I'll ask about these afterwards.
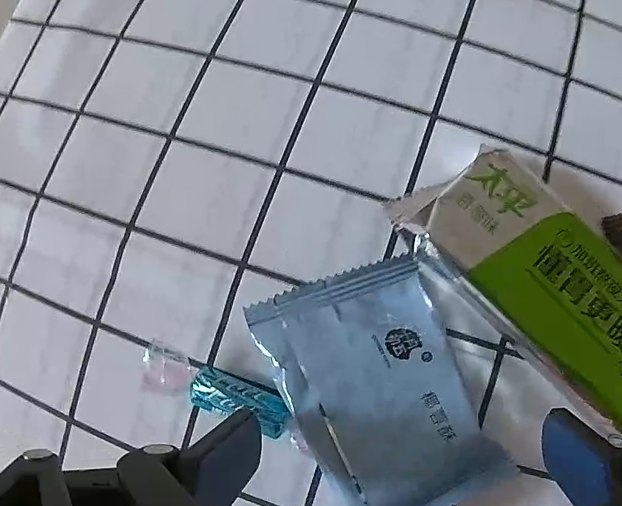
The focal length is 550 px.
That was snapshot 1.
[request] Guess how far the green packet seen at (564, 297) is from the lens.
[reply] 16.1 cm
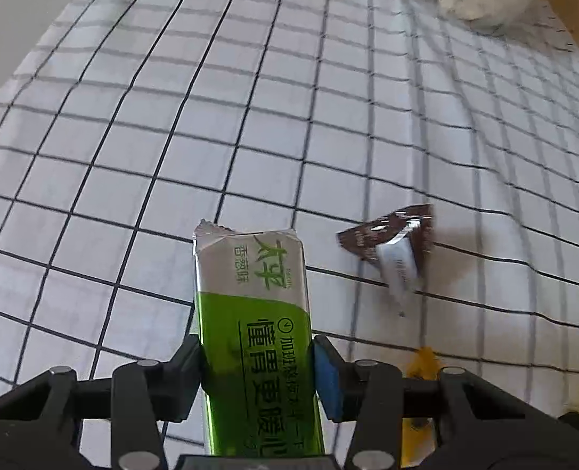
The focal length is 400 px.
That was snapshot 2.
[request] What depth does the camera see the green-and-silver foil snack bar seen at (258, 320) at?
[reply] 13.9 cm
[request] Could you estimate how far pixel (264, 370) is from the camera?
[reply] 13.3 cm
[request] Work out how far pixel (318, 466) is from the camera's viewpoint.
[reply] 5.7 cm
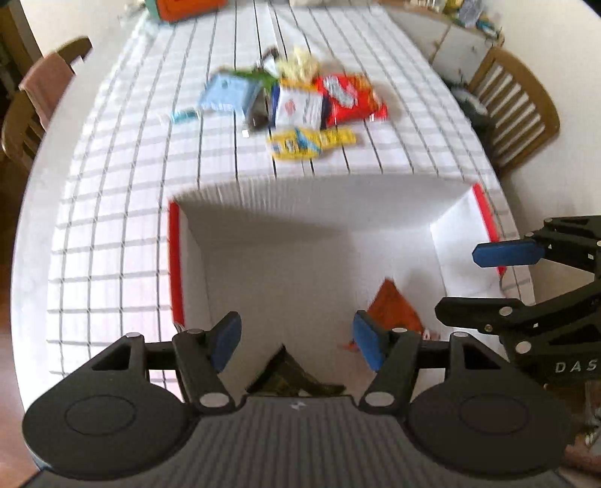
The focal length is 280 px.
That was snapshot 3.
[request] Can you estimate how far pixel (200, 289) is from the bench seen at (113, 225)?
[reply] 15.5 cm
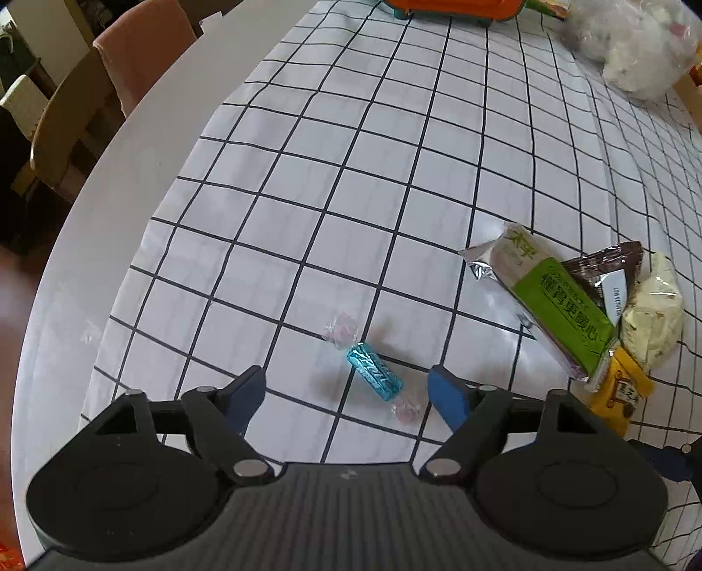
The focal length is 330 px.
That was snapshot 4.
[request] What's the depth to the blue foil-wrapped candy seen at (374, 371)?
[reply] 16.9 cm
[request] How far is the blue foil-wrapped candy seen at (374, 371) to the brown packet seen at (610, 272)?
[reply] 16.5 cm
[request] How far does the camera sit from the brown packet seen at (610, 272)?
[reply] 16.2 cm
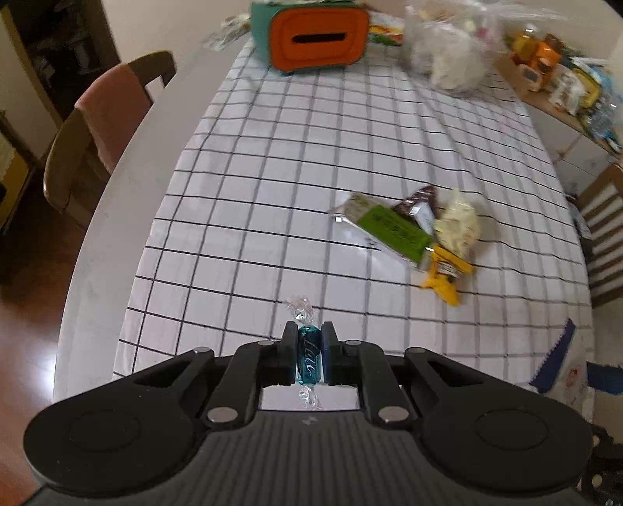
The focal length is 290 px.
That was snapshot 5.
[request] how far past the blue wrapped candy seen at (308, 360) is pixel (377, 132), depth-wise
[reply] 27.4 cm
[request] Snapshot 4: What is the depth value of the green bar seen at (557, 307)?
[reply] 16.7 cm
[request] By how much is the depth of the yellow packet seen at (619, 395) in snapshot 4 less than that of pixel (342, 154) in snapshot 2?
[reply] 13.3 cm
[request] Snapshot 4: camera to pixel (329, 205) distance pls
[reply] 20.5 cm
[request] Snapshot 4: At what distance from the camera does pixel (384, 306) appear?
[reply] 18.7 cm
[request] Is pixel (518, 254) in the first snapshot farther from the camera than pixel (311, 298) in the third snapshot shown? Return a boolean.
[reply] false
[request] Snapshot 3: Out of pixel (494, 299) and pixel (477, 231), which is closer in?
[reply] pixel (494, 299)
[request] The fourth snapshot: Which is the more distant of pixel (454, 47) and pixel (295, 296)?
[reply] pixel (454, 47)
